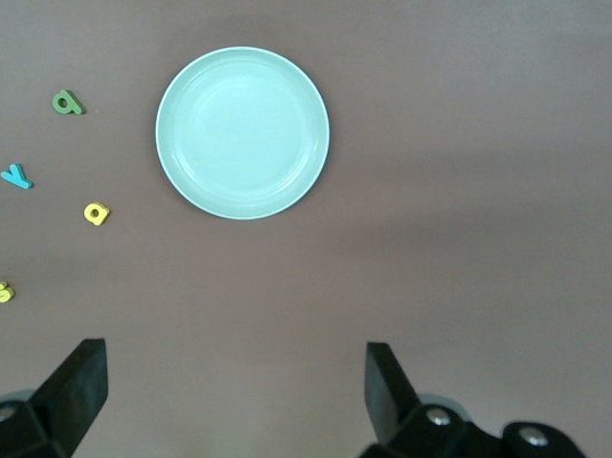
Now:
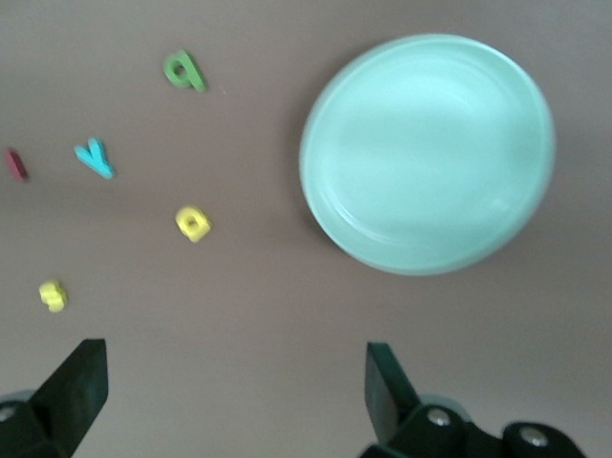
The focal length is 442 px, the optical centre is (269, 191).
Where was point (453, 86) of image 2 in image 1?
[252, 80]
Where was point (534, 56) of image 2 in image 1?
[302, 50]
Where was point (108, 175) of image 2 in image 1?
[28, 189]
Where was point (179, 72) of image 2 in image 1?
[63, 104]
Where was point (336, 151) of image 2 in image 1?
[184, 140]
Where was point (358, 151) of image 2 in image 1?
[200, 137]
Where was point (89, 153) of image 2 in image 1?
[11, 175]
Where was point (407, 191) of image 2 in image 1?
[243, 160]
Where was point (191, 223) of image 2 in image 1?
[95, 213]
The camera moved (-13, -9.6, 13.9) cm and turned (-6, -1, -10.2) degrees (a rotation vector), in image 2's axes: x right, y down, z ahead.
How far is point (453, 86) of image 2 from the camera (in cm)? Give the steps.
Same point in image 1: (252, 80)
Lens distortion: small
Without the rotation = (252, 80) rotated by (6, 1, 10.2) degrees = (284, 29)
Shift in x = 284 − 453 = -169 px
Pixels from centre = 284 − 269 = 15 px
Depth = (focal length × move right − pixels from centre × move ahead) / shift = (442 × (-13) − 15 × 13.9) / (-169) = (-5746 − 208.5) / (-169) = -5954.5 / (-169) = 35.2 cm
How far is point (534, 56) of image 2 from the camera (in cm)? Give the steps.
Same point in image 1: (302, 50)
Lens distortion: small
Without the rotation = (302, 50) rotated by (6, 1, 10.2) degrees = (341, 6)
Shift in x = 341 − 534 = -193 px
Pixels from centre = 341 − 269 = 72 px
Depth = (focal length × move right − pixels from centre × move ahead) / shift = (442 × (-13) − 72 × 13.9) / (-193) = (-5746 − 1000.8) / (-193) = -6746.8 / (-193) = 35.0 cm
